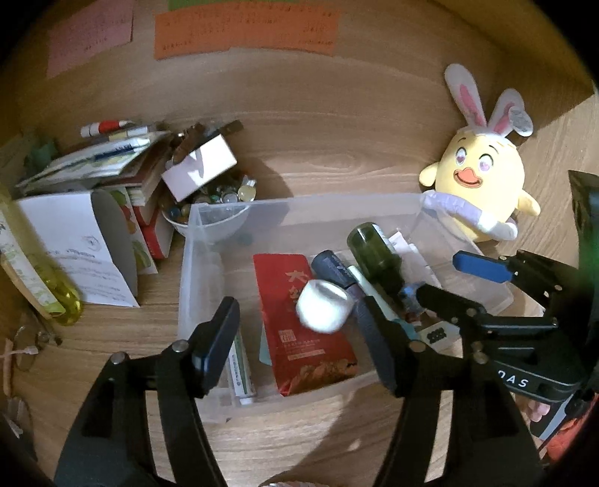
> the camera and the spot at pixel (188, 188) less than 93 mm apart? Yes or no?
No
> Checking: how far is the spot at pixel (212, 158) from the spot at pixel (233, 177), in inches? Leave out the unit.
2.1
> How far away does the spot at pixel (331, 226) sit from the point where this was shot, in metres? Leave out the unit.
0.237
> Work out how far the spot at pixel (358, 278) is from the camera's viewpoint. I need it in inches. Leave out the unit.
8.5
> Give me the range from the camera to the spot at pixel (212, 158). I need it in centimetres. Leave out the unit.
19.9
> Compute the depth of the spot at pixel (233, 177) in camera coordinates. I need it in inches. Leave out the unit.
9.8
